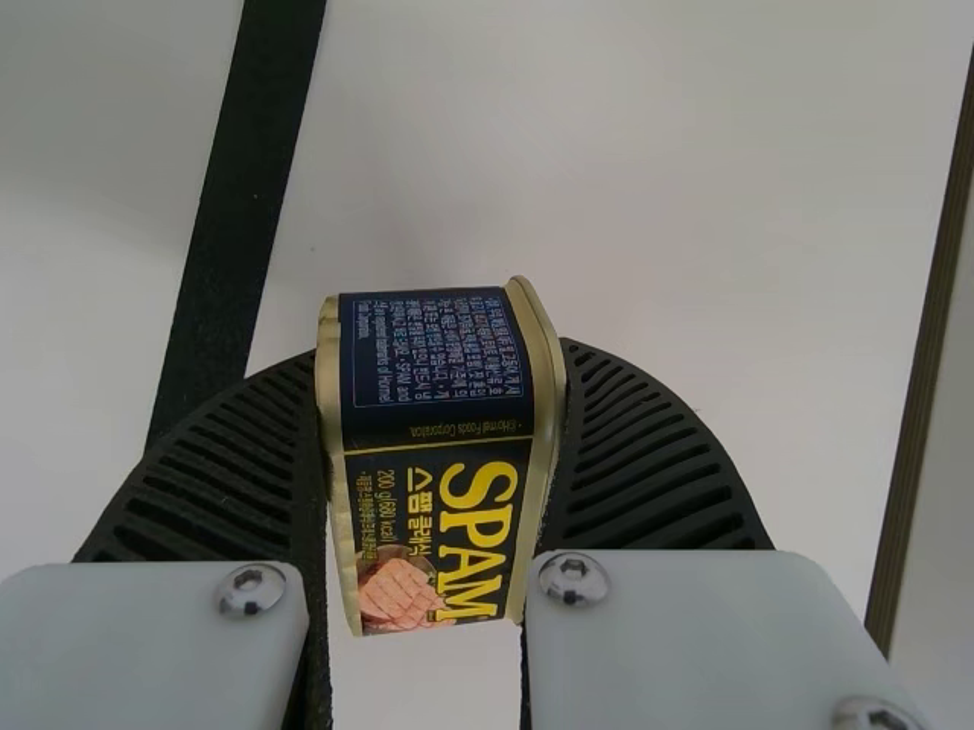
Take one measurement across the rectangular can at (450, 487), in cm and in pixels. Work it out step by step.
Real size: about 7.7 cm
Edges: (432, 289), (464, 624)
Size in the image = sqrt((464 - 432)^2 + (624 - 289)^2) = 337 px
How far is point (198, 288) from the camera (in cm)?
18.6
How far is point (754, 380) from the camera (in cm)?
25.9
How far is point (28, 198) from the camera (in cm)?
17.2
